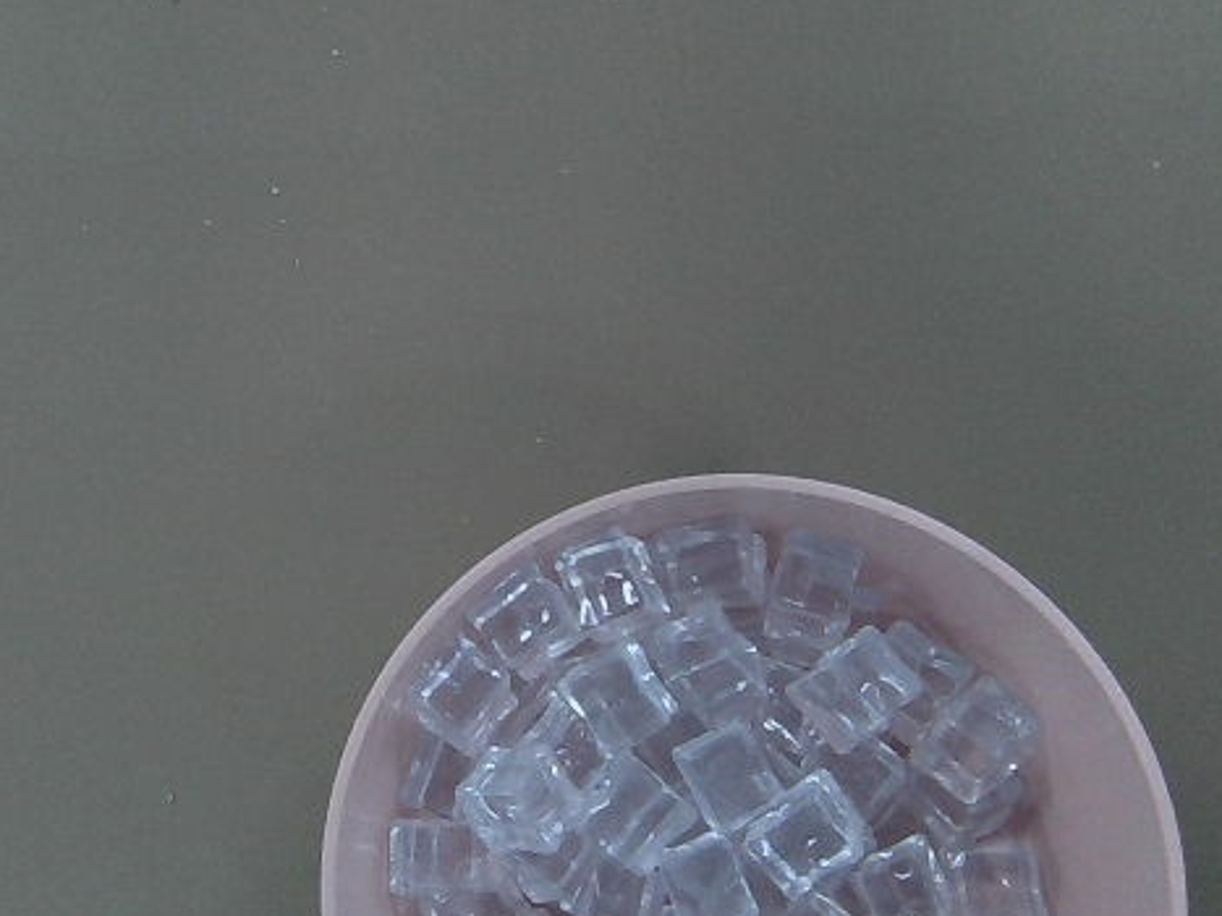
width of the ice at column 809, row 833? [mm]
roughly 29 mm
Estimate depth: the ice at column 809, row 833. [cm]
roughly 31.7 cm
